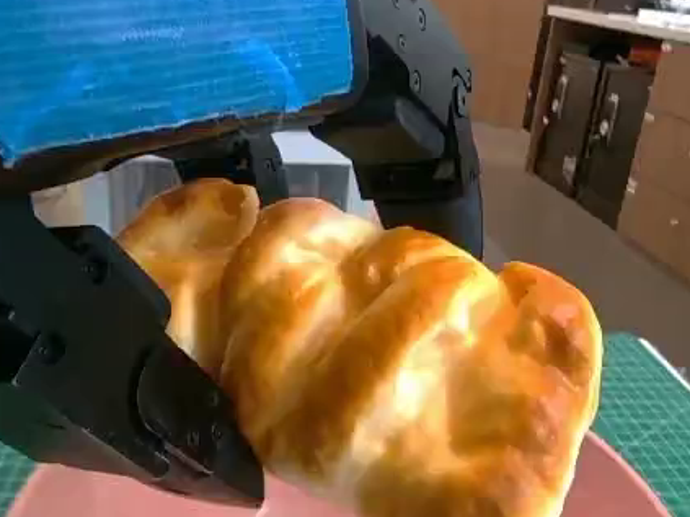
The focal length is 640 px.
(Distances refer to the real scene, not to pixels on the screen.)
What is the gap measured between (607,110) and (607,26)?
376 millimetres

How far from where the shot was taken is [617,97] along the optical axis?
2.339 m

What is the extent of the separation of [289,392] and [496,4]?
3.287 meters

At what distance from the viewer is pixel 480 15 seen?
10.194 feet

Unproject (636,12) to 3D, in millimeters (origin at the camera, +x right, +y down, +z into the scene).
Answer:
(1141, -962, 2411)

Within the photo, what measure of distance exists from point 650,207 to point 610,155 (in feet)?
1.130

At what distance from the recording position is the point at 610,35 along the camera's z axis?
2505mm

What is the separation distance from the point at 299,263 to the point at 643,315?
2008 millimetres

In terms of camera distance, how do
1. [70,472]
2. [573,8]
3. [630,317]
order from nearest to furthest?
[70,472] < [630,317] < [573,8]

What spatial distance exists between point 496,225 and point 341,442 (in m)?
2.408

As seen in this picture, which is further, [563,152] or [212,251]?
[563,152]

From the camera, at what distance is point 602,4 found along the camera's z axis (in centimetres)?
260.1

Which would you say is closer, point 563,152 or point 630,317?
point 630,317

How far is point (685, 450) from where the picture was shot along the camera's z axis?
372 mm

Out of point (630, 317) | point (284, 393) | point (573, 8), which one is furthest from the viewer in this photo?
point (573, 8)

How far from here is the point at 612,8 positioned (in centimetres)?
254.3

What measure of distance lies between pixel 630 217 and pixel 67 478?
233.0 centimetres

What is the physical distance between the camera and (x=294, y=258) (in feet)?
0.375

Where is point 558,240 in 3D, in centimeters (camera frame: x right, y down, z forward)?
(79.3, -6.9, 236.5)

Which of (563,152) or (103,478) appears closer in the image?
(103,478)

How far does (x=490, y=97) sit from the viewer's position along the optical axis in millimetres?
3231

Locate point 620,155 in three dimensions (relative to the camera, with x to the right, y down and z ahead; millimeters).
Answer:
(1026, -383, 2343)

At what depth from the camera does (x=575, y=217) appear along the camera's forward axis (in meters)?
2.593
